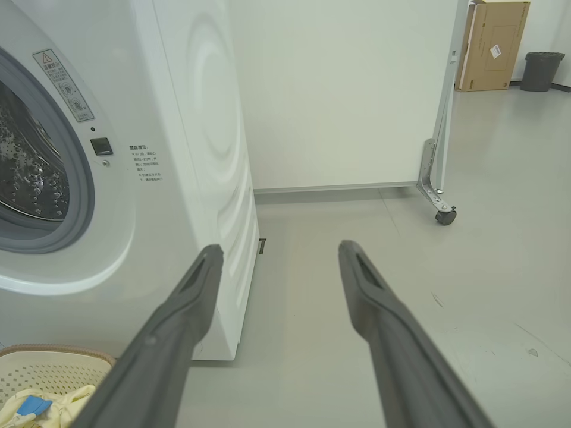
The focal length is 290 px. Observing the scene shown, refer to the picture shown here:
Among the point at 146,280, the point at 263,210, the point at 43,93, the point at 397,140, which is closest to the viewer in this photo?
the point at 43,93

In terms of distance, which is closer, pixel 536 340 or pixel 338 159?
pixel 536 340

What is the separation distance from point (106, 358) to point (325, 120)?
2.703ft

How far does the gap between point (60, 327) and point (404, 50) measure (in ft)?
3.48

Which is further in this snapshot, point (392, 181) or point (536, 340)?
point (392, 181)

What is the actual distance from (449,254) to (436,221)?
0.16 m

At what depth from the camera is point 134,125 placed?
1.060 feet

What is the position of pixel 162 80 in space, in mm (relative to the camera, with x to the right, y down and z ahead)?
(-134, -146, 318)

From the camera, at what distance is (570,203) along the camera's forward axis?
0.97 metres

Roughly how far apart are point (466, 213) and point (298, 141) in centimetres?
60.6

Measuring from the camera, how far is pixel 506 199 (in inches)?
40.56

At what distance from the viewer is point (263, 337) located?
63.9 cm

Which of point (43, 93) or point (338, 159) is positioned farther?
point (338, 159)

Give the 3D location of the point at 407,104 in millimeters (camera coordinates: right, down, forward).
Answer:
(378, -341, 918)

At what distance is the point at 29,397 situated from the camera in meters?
0.47

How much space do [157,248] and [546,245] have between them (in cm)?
99.7

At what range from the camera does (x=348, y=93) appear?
899 mm

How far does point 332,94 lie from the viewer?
900mm

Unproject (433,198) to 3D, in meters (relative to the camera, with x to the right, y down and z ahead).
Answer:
(0.482, -0.049, 0.969)

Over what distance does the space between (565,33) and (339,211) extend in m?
2.98

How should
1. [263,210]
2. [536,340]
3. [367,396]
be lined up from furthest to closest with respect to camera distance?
1. [263,210]
2. [536,340]
3. [367,396]

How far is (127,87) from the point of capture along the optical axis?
0.30 m

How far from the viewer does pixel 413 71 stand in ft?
2.85
